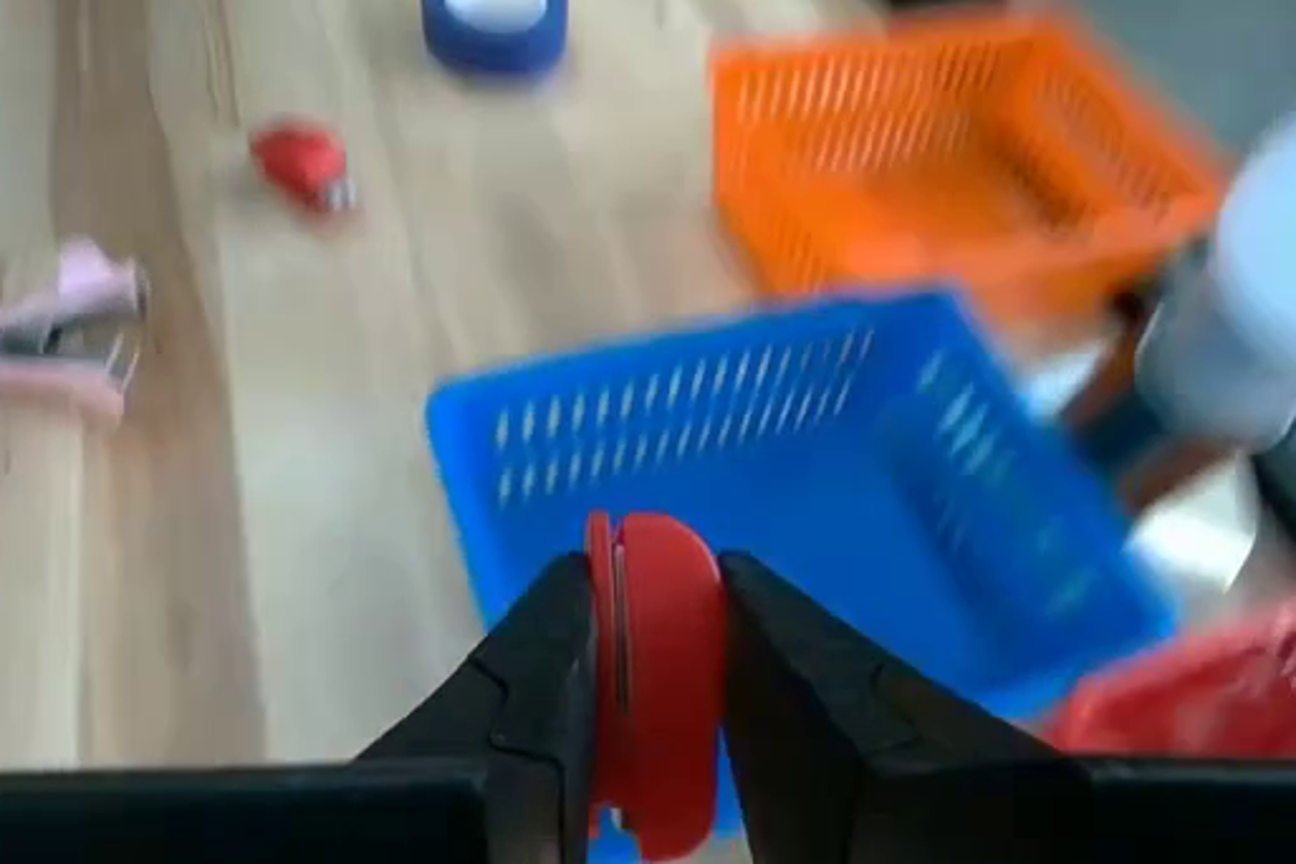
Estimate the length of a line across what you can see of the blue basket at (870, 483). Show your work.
Actual size ≈ 17.0 cm
Edges: (428, 413), (1129, 531)
Size in the image = √((1129 - 428)² + (531 - 413)²) = 711 px
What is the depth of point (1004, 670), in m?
0.22
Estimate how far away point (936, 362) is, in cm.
23.2
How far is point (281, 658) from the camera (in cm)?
21.8
